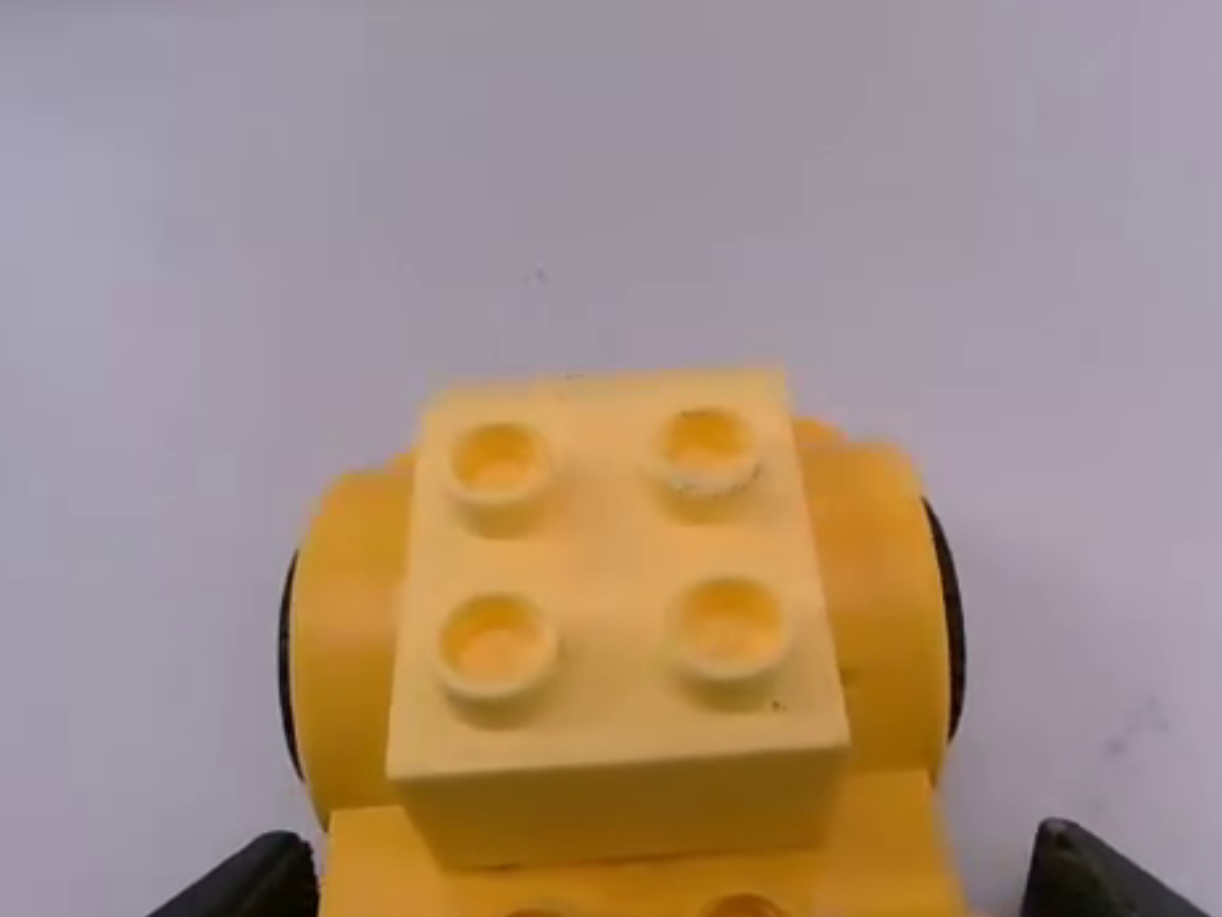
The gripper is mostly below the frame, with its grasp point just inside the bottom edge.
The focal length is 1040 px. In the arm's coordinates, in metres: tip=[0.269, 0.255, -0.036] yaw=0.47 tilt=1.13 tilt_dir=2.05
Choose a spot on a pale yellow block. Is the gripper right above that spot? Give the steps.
Pale yellow block: at (620, 749)
Where the gripper would land: (669, 886)
Offset right in the picture: about -0.003 m
Offset up in the picture: about -0.001 m
Picture right, in the arm's axes = (cos(yaw), sin(yaw)) = (cos(0.47), sin(0.47)) = (0.892, 0.453)
Picture up, in the arm's axes = (-sin(yaw), cos(yaw)) = (-0.453, 0.892)
Move = offset right * picture right + offset up * picture up = -0.003 * (0.892, 0.453) + (-0.001) * (-0.453, 0.892) = (-0.002, -0.002) m
New position = tip + move = (0.269, 0.255) + (-0.002, -0.002) = (0.267, 0.253) m
Distance to move = sqrt((-0.002)^2 + (-0.002)^2) = 0.003 m
Lined up (within 0.02 m)? 0.003 < 0.02, so yes
